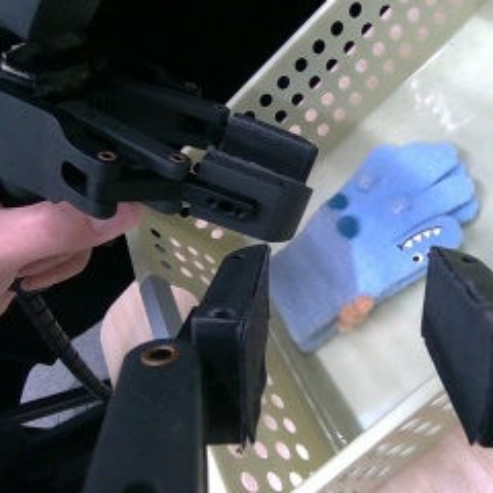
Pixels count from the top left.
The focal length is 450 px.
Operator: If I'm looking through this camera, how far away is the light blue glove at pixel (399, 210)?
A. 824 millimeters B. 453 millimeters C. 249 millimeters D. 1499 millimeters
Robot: C. 249 millimeters
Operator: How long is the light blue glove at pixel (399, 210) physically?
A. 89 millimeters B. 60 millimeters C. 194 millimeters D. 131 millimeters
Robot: D. 131 millimeters
